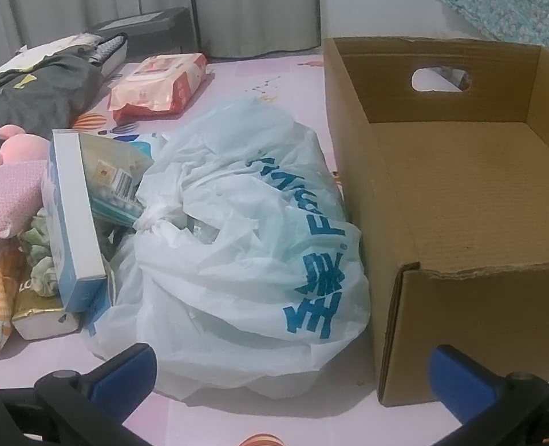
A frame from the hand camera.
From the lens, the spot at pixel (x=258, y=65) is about 29.6 in away.
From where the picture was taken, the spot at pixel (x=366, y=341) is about 10.6 in away.
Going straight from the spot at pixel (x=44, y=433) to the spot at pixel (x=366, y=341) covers 9.0 in.
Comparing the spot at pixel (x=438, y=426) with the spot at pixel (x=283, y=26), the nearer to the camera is the spot at pixel (x=438, y=426).
